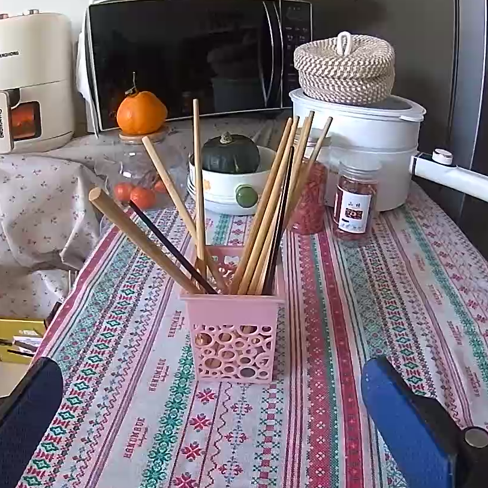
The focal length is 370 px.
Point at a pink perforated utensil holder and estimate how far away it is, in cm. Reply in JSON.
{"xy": [234, 338], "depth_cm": 29.2}
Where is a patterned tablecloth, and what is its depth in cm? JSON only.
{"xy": [153, 467], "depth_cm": 25.0}
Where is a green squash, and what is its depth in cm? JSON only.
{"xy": [230, 155], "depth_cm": 56.3}
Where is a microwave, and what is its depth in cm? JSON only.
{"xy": [196, 53], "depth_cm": 62.2}
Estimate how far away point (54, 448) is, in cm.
25.8
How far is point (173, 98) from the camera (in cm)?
65.6
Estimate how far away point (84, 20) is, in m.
0.527
